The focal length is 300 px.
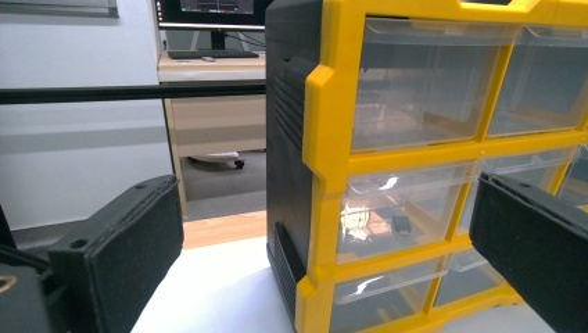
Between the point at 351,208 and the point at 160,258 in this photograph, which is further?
the point at 351,208

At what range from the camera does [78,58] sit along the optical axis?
1.073m

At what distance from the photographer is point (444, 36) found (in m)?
0.173

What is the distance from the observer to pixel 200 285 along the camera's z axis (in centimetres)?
36.5

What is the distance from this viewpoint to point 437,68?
0.195m

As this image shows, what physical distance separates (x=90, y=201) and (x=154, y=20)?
81.4 cm

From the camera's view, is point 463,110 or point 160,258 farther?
point 463,110

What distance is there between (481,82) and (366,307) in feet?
0.700

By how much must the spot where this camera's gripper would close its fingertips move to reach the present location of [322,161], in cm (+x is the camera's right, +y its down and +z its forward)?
(0.7, -1.0, 6.4)

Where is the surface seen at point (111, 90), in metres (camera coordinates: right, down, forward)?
(-0.555, -0.230, 0.907)

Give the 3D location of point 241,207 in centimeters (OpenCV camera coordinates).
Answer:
(-27.8, 21.5, 159.3)

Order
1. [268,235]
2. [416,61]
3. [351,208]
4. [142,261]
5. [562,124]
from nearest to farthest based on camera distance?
[142,261] → [416,61] → [351,208] → [562,124] → [268,235]

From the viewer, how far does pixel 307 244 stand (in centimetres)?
22.7

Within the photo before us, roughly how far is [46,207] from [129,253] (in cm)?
156.3

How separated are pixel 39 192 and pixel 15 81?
445 millimetres

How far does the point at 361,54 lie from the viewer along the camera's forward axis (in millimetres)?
172

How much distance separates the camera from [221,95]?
1.021 m

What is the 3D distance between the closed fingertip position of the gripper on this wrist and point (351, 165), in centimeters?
8.5

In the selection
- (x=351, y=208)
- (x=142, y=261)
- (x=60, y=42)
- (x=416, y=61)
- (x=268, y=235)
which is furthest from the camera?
(x=60, y=42)

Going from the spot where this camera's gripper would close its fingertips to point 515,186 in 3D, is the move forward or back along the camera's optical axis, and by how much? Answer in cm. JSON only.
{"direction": "back", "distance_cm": 3.3}

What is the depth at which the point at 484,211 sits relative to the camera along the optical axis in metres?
0.088

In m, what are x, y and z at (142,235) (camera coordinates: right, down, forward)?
(-0.036, 0.016, 0.071)

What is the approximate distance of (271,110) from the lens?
28.5 centimetres

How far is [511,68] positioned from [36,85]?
1.385 m

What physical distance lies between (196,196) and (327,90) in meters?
1.620

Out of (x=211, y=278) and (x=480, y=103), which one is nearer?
(x=480, y=103)

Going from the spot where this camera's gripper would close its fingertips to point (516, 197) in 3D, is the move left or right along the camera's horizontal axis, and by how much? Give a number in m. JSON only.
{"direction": "right", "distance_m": 0.048}
